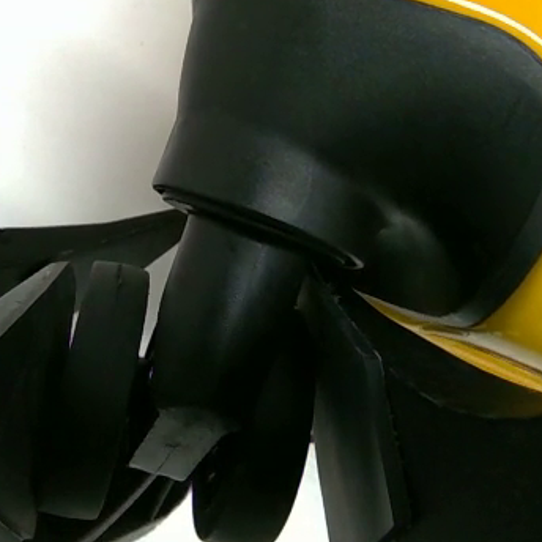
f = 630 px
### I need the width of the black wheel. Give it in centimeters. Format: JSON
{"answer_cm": 1.4}

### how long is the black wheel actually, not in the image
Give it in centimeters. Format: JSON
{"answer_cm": 5.2}

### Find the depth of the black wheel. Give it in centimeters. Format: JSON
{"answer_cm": 12.1}

